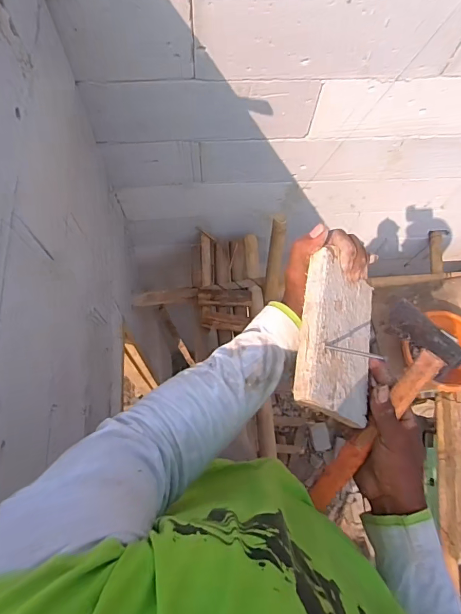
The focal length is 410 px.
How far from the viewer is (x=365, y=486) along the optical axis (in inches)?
17.90

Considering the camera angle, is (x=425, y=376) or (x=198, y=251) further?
(x=198, y=251)

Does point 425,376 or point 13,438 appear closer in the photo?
point 425,376

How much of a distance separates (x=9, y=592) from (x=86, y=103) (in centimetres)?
108.2

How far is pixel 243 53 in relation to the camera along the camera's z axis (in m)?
0.910

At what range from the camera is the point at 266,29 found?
0.859 m

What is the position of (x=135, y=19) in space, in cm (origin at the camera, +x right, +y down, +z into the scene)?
(-19.9, -60.1, 82.3)

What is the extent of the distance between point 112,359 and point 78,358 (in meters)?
0.264

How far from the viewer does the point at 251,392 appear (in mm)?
417

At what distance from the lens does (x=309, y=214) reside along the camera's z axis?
152.0 centimetres

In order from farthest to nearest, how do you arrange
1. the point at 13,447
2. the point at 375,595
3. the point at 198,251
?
1. the point at 198,251
2. the point at 13,447
3. the point at 375,595

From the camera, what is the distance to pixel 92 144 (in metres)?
1.082

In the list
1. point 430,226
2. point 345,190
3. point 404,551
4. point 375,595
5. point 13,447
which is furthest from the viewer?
point 430,226

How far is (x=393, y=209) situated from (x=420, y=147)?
1.234 feet

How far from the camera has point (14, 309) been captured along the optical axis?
0.581 m

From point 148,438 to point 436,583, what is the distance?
31.6cm

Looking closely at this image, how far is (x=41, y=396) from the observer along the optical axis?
0.670 m

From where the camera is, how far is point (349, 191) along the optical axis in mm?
1487

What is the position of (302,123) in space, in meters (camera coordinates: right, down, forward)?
(0.205, -0.523, 1.125)

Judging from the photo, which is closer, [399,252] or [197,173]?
[197,173]

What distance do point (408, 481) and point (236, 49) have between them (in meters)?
0.916

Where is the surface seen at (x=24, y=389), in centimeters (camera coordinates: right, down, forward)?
(-30.5, 12.1, 61.0)

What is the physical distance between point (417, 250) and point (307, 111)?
1153mm
